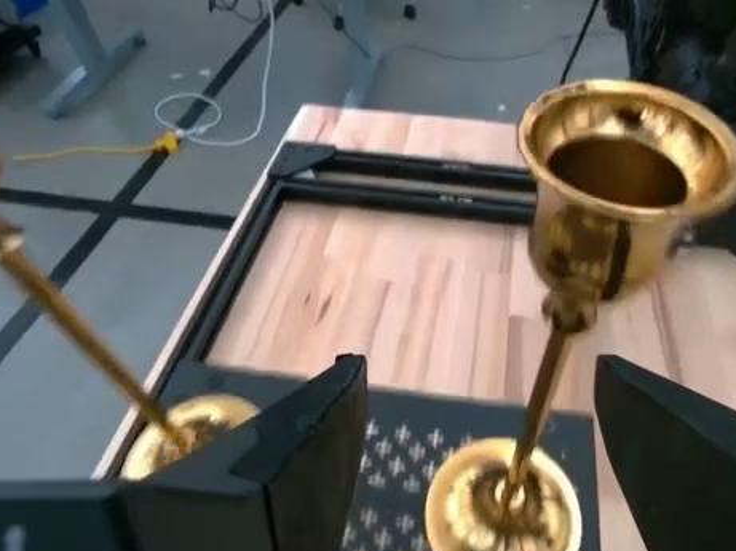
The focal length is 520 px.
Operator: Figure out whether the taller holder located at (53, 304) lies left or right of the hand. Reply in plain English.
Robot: That's left.
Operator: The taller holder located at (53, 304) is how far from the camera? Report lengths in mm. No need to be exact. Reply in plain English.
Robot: It's about 136 mm away.
